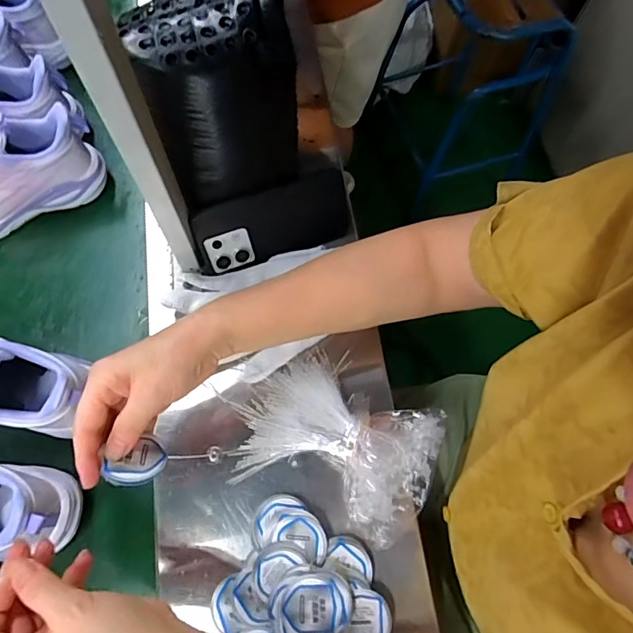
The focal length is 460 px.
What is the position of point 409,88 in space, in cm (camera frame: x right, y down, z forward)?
(28.7, -70.5, 142.9)

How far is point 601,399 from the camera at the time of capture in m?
0.263

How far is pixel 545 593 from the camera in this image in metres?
0.279

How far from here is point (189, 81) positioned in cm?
38.5

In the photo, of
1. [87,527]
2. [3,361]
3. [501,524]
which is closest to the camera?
[501,524]

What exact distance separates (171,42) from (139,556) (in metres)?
0.464

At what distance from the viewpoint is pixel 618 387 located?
253mm

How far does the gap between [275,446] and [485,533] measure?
0.192 m

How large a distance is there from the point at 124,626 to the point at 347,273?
11.12 inches

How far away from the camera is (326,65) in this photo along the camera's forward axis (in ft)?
2.785

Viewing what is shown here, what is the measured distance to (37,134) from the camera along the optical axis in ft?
1.677

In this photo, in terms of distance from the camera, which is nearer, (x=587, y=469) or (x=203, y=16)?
(x=587, y=469)

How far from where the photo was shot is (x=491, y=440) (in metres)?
0.347

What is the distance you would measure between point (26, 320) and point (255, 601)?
0.370m

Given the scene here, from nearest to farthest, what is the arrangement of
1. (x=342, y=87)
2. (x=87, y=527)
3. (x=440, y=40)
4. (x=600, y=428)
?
(x=600, y=428) → (x=87, y=527) → (x=342, y=87) → (x=440, y=40)

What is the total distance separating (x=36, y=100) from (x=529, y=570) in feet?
2.097

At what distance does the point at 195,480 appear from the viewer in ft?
1.445

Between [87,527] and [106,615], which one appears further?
[87,527]

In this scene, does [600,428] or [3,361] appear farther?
[3,361]

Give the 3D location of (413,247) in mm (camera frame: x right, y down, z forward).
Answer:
(80, -57, 383)

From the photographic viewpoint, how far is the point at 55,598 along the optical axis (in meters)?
0.286

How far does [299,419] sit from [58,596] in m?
0.220

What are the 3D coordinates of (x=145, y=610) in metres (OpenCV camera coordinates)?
(-0.111, 0.191, 0.300)
